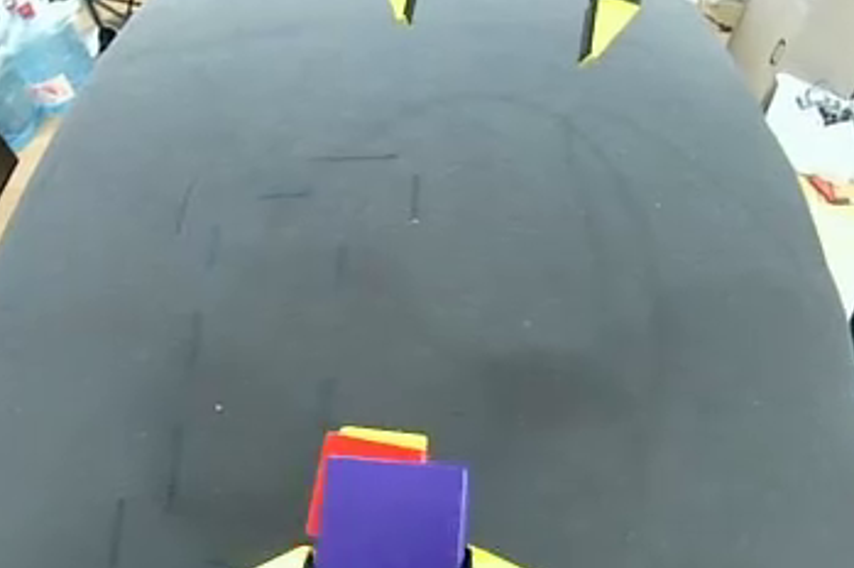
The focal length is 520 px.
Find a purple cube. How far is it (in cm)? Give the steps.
Position in the image: (392, 532)
Endpoints: (320, 528), (464, 539)
Size in pixels = √((464 − 320)² + (539 − 528)²) = 144 px
Real size ≈ 3.0 cm
Depth = focal length × real size ÷ size in pixels = 520 × 3.0 ÷ 144 = 10.8 cm
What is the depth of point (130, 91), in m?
0.40
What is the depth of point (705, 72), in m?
0.38
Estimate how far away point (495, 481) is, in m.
0.26
